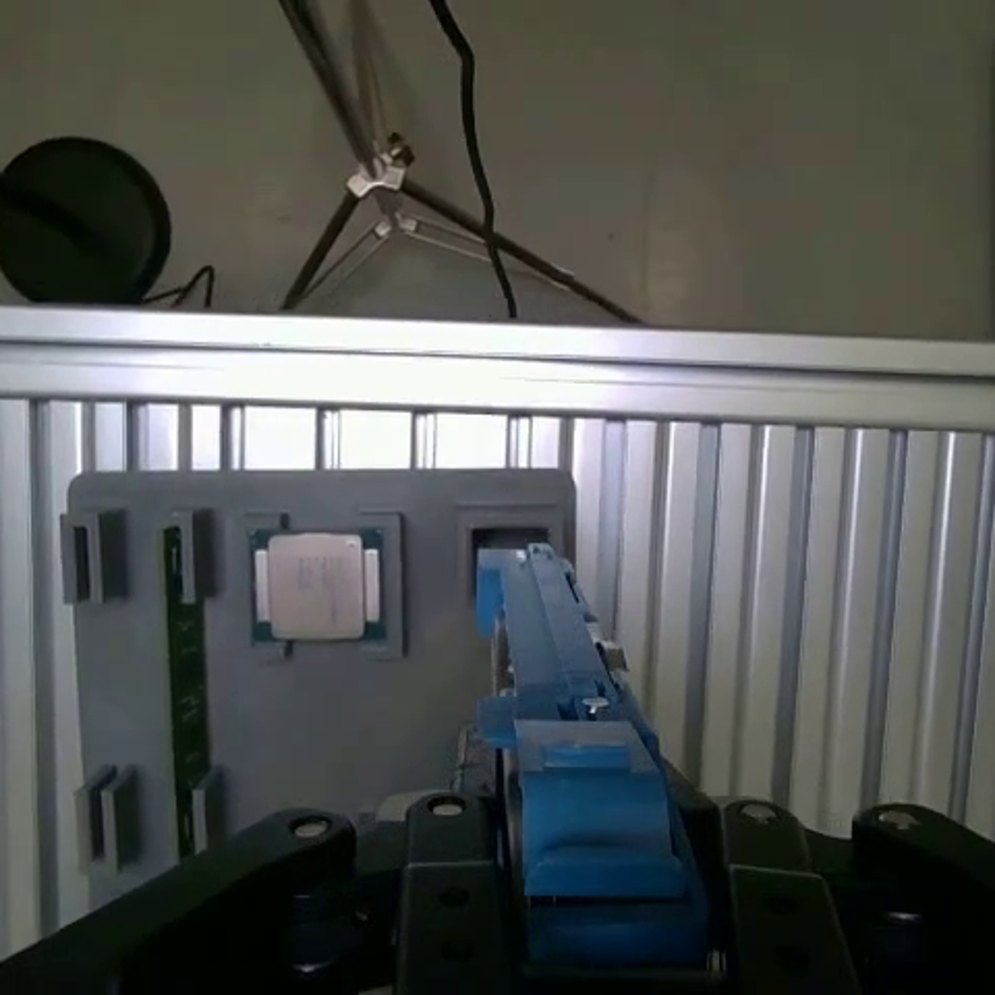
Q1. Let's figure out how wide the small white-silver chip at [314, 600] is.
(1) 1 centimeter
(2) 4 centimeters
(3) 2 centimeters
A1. (2)

